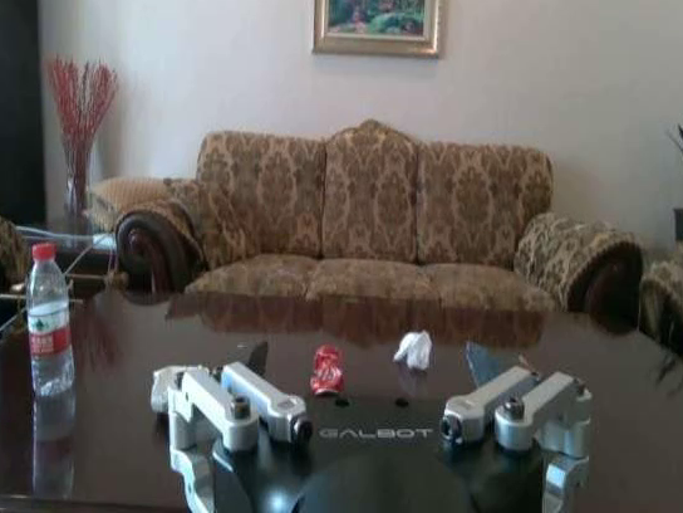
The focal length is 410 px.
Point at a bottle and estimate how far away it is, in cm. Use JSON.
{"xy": [49, 317], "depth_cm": 73.3}
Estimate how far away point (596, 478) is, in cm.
60.4
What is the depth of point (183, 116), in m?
2.642
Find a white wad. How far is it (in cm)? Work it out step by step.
Position in the image: (413, 348)
Opposite edges: (400, 342), (430, 355)
Size in the image = sqrt((430 - 400)^2 + (355 - 342)^2) = 33 px
Real size ≈ 7.0 cm
Distance = focal length * real size / size in the image = 410 * 7.0 / 33 = 87.0 cm
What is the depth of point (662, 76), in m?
2.513
